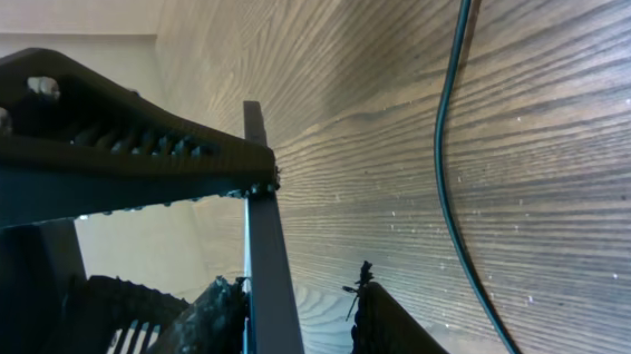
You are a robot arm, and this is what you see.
[request] Check which of the point at x=313, y=161 and the point at x=98, y=188 is farther from the camera.
[reply] point at x=313, y=161
[request] From the point at x=74, y=316, how far is the point at x=313, y=161? In cm, please. Digits only.
[reply] 23.7
[request] Give the depth of the point at x=580, y=30 relative to the camera. In cm, please. Digits only.
[reply] 14.6
